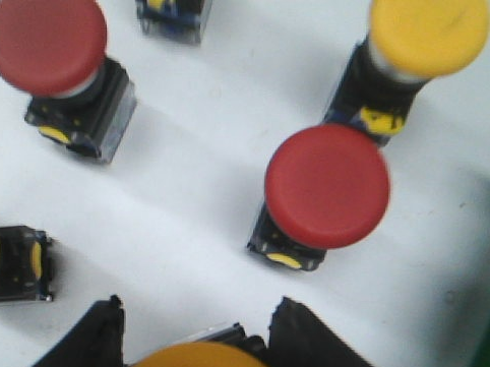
Operator: In terms of width, is the red-capped button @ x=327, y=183 smaller than 0.02 m? Return JSON.
Robot: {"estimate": false}
Operator: With the wrist camera held in place, toward which side should the red-capped button be moved to centre it horizontally in the image? Return JSON.
Robot: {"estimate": "left"}
